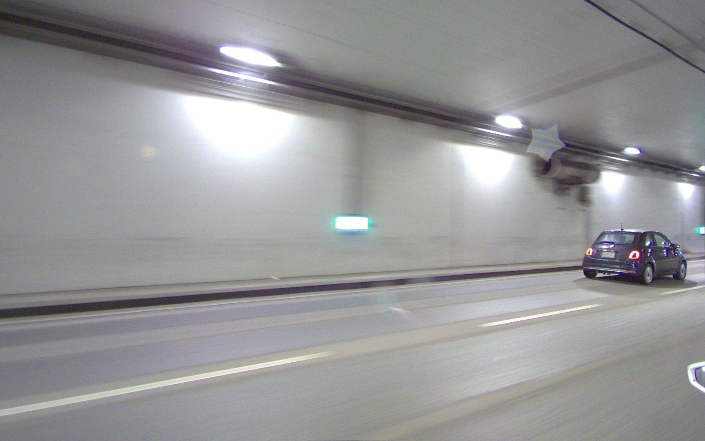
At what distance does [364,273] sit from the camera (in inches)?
387

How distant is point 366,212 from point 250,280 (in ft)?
11.9

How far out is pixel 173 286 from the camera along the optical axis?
7601mm

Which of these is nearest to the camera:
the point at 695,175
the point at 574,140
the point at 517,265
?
the point at 517,265

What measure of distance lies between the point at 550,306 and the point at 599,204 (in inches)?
494

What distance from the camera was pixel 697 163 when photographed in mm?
20437

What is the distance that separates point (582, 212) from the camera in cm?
1586

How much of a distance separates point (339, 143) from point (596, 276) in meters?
8.47

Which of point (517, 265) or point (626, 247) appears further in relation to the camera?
point (517, 265)

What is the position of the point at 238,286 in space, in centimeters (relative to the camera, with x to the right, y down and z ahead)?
(-254, 132, 785)

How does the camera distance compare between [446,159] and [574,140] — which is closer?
[446,159]

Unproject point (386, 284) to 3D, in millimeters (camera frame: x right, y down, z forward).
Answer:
(764, 1446, 8842)

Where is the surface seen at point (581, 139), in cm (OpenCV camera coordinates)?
(954, -339, 1526)

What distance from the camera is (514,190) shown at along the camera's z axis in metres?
13.5

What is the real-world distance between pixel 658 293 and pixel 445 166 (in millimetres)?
6225

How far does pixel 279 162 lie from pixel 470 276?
20.0 ft

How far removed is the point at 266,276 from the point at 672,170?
2329 cm

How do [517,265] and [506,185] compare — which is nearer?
[517,265]

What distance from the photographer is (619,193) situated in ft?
57.7

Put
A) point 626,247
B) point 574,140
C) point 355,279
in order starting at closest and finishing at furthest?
point 355,279 → point 626,247 → point 574,140

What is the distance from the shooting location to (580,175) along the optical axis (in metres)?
14.5

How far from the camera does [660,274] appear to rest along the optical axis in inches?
419

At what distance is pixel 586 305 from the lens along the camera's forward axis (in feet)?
22.9
